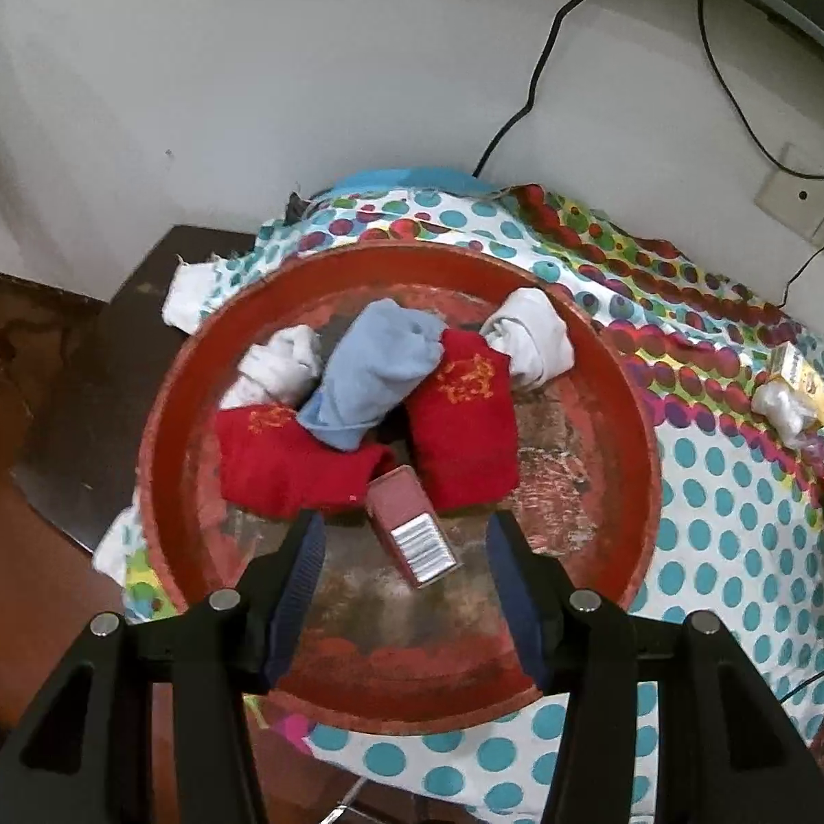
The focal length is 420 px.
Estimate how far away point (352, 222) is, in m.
0.349
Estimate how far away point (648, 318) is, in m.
0.321
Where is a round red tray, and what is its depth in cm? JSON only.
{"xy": [610, 426], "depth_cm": 27.9}
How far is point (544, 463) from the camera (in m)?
0.270
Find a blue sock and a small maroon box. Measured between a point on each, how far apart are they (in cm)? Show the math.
Blue sock: at (373, 371), depth ≈ 20.7 cm
Small maroon box: at (411, 525), depth ≈ 21.3 cm
Gap in the image plane ≈ 8.2 cm
Depth gap = 21.3 - 20.7 = 0.6 cm
Straight-line distance = √(gap in the image plane² + depth gap²) = √(8.2² + 0.6²) = 8.2 cm
